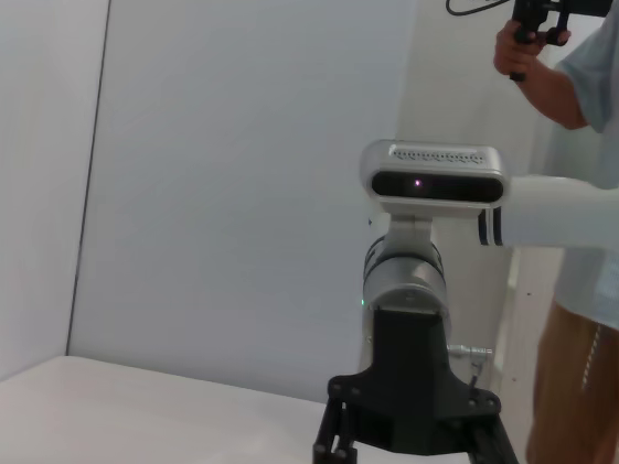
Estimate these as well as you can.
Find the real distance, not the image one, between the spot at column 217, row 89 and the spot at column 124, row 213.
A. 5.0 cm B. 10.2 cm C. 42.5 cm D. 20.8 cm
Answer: D.
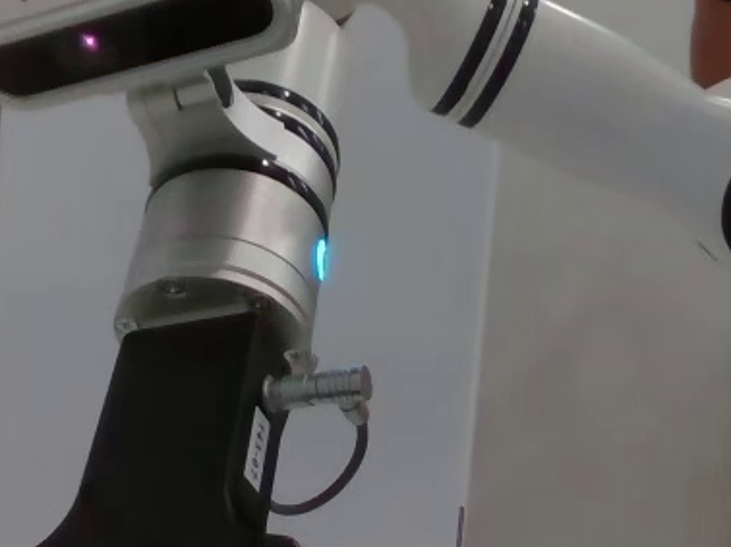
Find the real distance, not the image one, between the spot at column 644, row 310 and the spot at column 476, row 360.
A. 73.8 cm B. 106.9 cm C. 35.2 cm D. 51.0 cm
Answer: B.
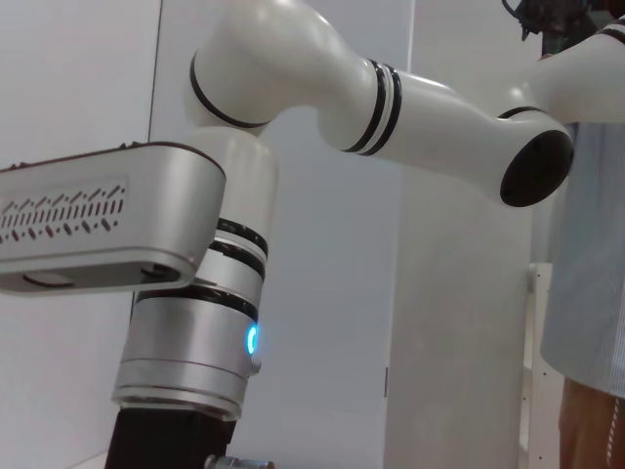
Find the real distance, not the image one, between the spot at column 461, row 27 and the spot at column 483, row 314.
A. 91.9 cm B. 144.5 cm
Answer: A.
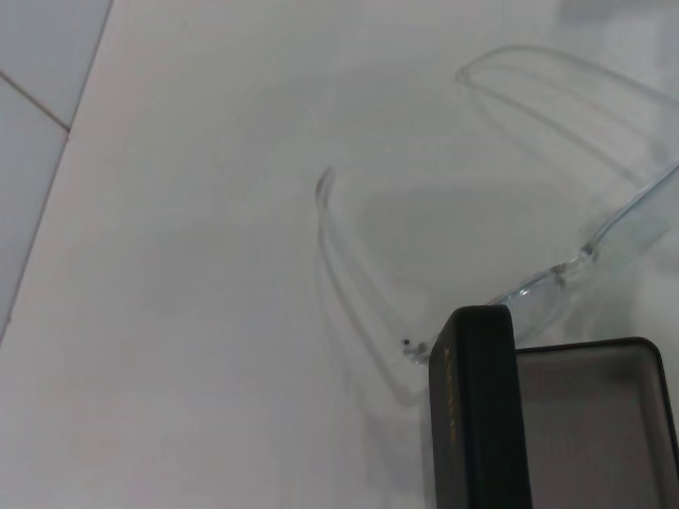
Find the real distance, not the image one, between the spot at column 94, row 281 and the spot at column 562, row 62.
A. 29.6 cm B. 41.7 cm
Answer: A.
